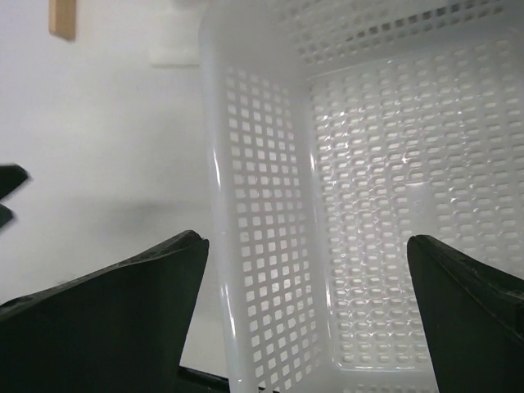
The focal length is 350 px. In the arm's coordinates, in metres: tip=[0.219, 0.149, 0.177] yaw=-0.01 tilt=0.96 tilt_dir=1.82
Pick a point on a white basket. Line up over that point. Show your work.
White basket: pixel (445, 119)
Going straight down, the gripper lands at: (374, 223)
Offset right in the image: about 0.060 m
Offset up in the image: about 0.090 m
Image right, in the arm's axes = (cos(yaw), sin(yaw)) = (cos(-0.01), sin(-0.01)) = (1.000, -0.010)
Image up, in the arm's axes = (-sin(yaw), cos(yaw)) = (0.010, 1.000)
Move = offset right * image right + offset up * image up = 0.060 * (1.000, -0.010) + 0.090 * (0.010, 1.000) = (0.061, 0.089) m
New position = tip + move = (0.219, 0.149) + (0.061, 0.089) = (0.280, 0.238) m
Length of the move = sqrt(0.061^2 + 0.089^2) = 0.108 m
Lined up before moving (within 0.02 m)? 0.108 >= 0.02, so no
